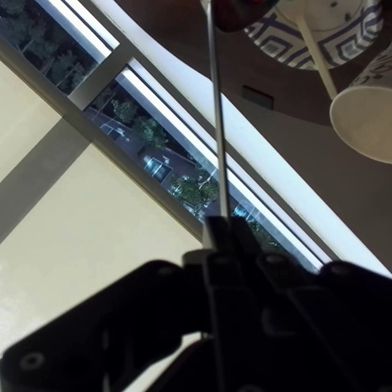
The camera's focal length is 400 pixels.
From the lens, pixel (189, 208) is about 1176 millimetres away.
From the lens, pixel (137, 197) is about 927 millimetres away.
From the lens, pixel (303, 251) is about 1338 millimetres away.
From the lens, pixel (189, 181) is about 1172 millimetres away.
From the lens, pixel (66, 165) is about 853 millimetres away.
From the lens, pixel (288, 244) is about 1345 millimetres away.
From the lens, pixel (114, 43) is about 1005 millimetres away.
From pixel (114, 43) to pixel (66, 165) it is 364 millimetres.
